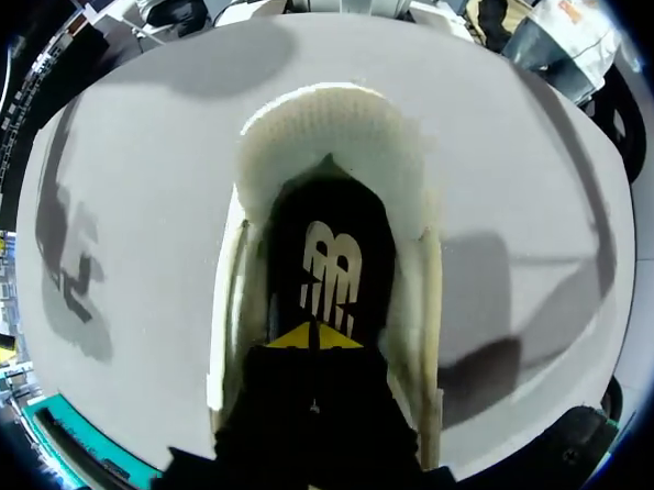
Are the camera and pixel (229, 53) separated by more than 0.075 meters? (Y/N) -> Y
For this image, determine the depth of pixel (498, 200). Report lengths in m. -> The camera is 0.158 meters from pixel (498, 200).
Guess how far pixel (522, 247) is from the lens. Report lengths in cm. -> Roughly 15.6 centimeters from the viewpoint.
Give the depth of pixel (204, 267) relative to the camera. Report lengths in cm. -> That's 15.4 centimeters.
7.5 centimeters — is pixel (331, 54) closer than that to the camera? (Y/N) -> N
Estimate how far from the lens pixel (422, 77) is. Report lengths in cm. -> That's 16.3 centimeters.
